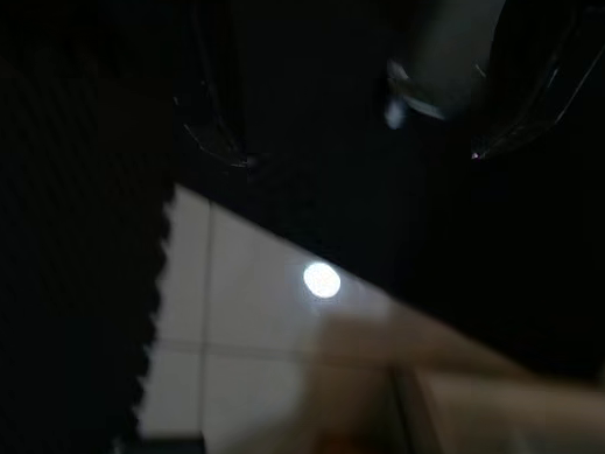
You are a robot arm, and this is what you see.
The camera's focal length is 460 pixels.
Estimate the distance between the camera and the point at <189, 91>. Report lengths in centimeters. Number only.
7.9

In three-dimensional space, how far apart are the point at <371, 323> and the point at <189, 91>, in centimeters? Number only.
67.7

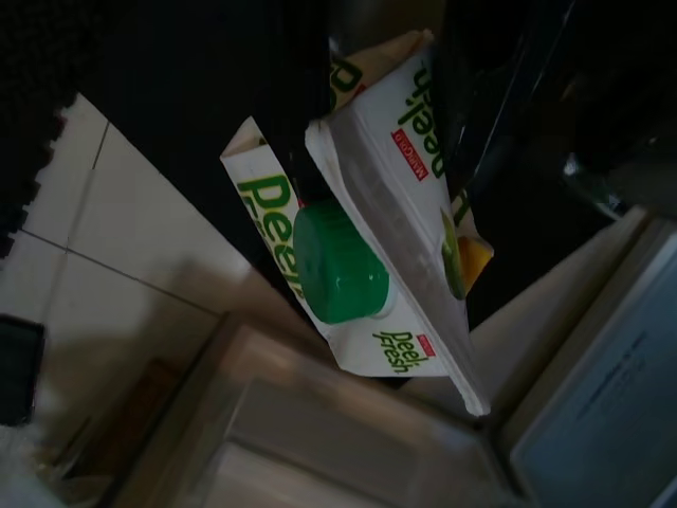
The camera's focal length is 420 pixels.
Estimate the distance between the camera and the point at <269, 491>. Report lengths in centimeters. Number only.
39.5

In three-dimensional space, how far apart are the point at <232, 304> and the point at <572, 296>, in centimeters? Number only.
59.9

